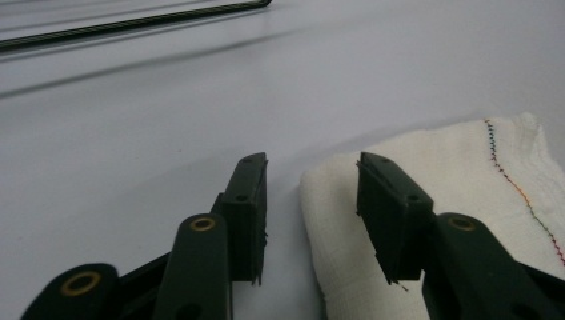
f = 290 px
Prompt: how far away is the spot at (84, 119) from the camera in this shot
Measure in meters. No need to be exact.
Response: 0.12 m.

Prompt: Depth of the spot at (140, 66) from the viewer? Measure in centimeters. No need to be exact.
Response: Maybe 14 cm.

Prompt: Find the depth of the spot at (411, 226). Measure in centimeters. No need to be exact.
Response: Around 7 cm.

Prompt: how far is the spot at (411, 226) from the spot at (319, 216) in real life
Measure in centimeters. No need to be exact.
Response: roughly 3 cm

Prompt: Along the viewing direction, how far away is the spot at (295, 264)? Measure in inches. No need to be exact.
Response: It's 4 in away.

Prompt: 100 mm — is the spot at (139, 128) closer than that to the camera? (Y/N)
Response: N.

